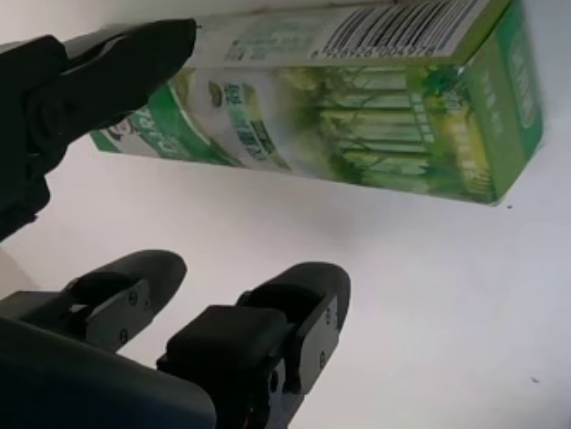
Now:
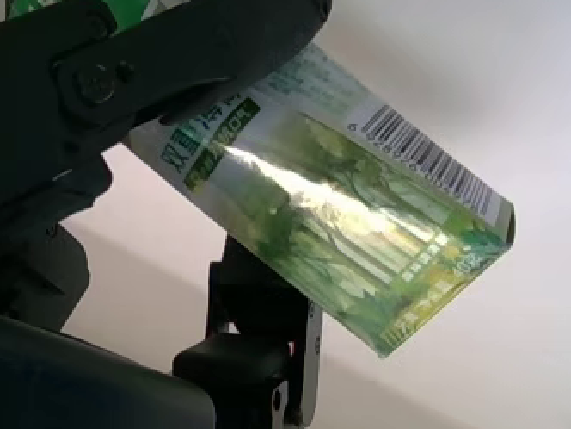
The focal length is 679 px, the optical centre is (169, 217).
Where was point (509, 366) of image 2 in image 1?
out of view
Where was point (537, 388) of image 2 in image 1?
out of view
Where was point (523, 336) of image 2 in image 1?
out of view
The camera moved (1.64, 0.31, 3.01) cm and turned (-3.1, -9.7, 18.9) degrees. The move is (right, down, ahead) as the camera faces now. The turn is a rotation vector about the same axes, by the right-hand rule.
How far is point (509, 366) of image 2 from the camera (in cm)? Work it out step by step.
Same point in image 1: out of view, so can't triangulate
Depth by eye ~ 39.8 cm
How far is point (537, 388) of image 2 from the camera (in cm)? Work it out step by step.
Same point in image 1: out of view, so can't triangulate
Depth by eye ~ 41.4 cm
